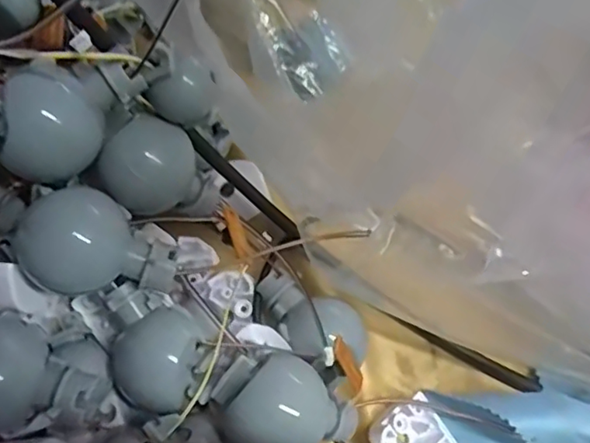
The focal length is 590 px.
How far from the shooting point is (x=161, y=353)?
0.656 feet

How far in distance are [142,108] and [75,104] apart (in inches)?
0.93

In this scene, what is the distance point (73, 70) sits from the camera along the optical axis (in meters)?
0.188

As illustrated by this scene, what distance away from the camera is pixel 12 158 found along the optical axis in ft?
0.596

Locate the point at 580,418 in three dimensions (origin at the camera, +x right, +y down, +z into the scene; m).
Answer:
(0.109, 0.075, 0.232)

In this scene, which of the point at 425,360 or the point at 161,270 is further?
the point at 425,360

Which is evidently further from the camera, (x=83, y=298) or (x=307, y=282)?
(x=307, y=282)

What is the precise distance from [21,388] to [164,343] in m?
0.047

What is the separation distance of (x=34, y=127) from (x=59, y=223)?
0.032m

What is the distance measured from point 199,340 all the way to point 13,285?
66 mm

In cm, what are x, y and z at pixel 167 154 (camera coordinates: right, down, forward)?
(-4.7, -2.5, 21.5)

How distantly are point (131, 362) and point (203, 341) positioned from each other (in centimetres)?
2.6

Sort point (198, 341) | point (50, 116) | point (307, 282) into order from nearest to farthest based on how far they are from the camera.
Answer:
point (50, 116), point (198, 341), point (307, 282)

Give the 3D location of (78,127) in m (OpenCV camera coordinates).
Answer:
(-0.072, -0.031, 0.190)

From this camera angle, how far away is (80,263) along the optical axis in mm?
190

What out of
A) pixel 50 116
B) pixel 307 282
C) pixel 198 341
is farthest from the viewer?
pixel 307 282

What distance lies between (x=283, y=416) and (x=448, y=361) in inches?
4.20

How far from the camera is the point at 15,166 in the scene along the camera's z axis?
18.4 cm

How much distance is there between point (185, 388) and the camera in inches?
7.89

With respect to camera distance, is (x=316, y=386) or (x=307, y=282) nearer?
(x=316, y=386)

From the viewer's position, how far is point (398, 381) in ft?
0.895

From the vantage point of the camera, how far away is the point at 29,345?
182mm

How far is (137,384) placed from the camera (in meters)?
0.199
